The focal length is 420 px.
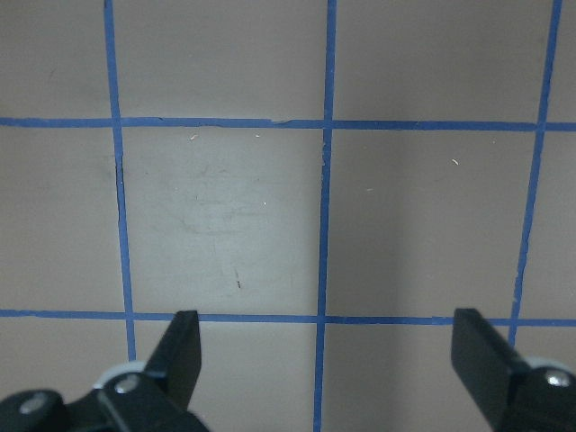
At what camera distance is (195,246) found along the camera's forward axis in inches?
20.01

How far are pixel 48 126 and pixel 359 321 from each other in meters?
0.435

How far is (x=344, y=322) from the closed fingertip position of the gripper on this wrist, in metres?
0.384

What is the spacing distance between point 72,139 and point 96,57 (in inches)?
3.83

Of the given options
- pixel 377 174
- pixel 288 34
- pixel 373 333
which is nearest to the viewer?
pixel 288 34

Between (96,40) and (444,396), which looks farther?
(444,396)

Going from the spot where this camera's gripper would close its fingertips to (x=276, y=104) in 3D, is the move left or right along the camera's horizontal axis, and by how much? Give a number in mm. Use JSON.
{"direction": "left", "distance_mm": 32}

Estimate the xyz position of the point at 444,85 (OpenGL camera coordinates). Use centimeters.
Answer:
(16.4, 14.2, -46.5)

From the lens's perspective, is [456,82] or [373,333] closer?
[456,82]

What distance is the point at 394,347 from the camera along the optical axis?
53.5cm

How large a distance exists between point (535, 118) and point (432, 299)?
0.788 feet

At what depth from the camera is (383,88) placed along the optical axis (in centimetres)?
46.6

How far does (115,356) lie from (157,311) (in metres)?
0.086

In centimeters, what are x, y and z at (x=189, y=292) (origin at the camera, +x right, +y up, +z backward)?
(-13.1, -9.7, -52.1)

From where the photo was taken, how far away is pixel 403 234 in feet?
1.649

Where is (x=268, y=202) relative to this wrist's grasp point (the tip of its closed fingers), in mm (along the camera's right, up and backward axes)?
(-43, 53, -337)

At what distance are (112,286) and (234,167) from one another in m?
0.214

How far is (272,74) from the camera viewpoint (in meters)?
0.465

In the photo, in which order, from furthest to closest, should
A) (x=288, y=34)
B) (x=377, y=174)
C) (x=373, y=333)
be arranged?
1. (x=373, y=333)
2. (x=377, y=174)
3. (x=288, y=34)

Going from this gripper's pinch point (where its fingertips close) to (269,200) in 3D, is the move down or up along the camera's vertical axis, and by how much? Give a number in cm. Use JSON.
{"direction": "up", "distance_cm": 5.6}

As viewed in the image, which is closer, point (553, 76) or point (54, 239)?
point (553, 76)

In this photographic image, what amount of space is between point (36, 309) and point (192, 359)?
0.495m

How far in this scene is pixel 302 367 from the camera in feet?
1.776

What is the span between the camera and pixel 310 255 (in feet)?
1.672

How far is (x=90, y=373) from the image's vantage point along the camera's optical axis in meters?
0.546

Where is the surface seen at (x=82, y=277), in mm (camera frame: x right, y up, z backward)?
(-262, -78, -518)

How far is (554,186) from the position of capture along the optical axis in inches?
19.25
